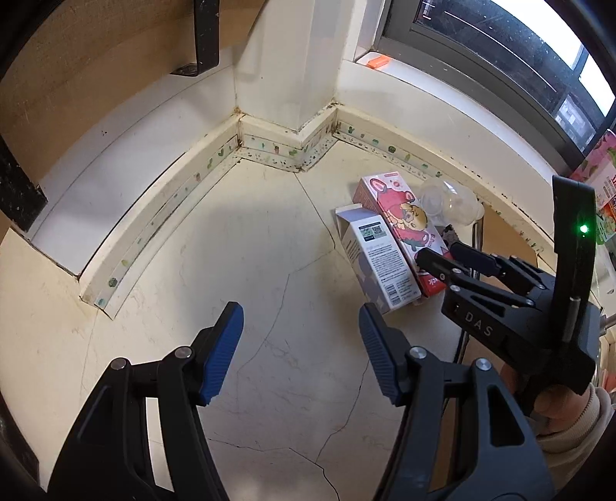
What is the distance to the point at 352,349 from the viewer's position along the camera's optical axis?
7.58 inches

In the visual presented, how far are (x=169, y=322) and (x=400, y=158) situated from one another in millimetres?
355

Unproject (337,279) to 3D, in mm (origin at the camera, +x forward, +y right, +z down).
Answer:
(220, 30, 31)

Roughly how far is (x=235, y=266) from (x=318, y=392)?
0.135 metres

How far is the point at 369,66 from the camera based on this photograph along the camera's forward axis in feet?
0.785

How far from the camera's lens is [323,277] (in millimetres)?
220

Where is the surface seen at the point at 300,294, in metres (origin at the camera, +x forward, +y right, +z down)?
(0.210, -0.004, 0.043)

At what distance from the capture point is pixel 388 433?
154 millimetres

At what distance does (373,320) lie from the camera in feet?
0.297

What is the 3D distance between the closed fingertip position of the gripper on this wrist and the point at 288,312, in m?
0.076

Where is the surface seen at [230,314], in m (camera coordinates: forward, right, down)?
(0.093, -0.031, 0.028)

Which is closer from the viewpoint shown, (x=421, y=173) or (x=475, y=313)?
(x=475, y=313)

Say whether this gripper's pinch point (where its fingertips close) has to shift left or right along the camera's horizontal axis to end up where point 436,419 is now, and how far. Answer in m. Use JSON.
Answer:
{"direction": "right", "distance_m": 0.033}

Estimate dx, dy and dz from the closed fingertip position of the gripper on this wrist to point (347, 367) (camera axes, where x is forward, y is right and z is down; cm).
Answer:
(5.4, 3.7, 7.0)

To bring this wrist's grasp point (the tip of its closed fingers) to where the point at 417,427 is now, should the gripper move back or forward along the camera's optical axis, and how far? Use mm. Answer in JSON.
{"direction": "back", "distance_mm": 90}

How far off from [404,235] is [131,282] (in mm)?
271

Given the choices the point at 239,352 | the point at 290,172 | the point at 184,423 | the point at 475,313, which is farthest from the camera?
the point at 290,172

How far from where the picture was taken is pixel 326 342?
19.3 cm

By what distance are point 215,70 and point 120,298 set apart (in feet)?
0.799

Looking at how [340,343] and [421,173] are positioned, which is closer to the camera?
[340,343]

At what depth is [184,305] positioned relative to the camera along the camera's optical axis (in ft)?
0.625

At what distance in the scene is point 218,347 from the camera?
0.243ft

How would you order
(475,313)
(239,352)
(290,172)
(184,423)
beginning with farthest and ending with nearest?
(290,172) → (239,352) → (475,313) → (184,423)

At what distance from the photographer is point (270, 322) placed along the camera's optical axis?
0.639ft

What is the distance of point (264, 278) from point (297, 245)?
0.047 metres

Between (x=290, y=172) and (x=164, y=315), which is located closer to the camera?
(x=164, y=315)

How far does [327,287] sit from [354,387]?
0.095 m
